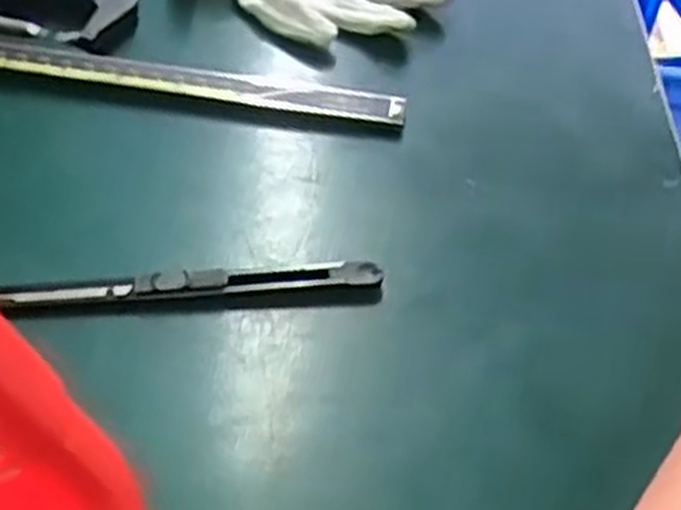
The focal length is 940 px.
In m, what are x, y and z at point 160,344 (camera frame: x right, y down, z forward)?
(-0.062, 0.031, 0.322)

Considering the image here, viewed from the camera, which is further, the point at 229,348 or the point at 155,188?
the point at 155,188

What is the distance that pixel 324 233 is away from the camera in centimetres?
35.4

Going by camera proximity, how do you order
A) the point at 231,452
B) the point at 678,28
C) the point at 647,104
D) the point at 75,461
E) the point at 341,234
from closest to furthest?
the point at 75,461 < the point at 231,452 < the point at 341,234 < the point at 647,104 < the point at 678,28

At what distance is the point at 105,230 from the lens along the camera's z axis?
14.31 inches

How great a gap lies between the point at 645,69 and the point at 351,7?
0.436 feet

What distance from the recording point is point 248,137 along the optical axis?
15.44 inches

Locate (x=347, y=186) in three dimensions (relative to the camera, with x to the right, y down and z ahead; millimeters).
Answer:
(3, -27, 373)

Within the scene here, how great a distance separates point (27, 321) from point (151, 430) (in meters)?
0.057

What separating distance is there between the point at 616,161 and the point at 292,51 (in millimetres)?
149

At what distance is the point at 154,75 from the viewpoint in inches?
15.61

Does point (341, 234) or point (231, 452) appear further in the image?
point (341, 234)

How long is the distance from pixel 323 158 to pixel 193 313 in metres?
0.093

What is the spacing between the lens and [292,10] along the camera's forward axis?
42.5 cm

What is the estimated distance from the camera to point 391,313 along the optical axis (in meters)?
0.333

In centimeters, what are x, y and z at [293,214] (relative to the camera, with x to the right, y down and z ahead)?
(-1.8, -1.5, 36.1)

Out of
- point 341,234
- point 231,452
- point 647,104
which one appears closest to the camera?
point 231,452

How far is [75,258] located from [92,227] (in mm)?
14

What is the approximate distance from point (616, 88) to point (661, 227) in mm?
84

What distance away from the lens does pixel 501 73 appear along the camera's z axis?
0.418 metres

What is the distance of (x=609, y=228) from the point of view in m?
0.363

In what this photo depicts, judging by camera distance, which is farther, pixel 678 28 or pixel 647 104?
pixel 678 28

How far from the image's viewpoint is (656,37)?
1610 mm
